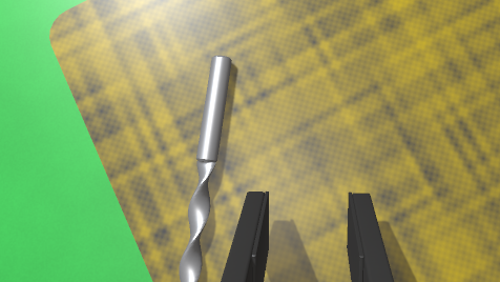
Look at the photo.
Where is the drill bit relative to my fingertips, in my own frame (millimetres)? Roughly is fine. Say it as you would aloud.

left by thirty-four millimetres / up by eleven millimetres / forward by twelve millimetres

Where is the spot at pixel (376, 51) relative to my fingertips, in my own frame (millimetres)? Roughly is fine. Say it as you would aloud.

right by twenty-five millimetres / up by forty-eight millimetres / forward by thirty-five millimetres

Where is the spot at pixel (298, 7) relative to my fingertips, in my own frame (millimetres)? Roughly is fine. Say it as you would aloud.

left by four millimetres / up by sixty-three millimetres / forward by forty-two millimetres

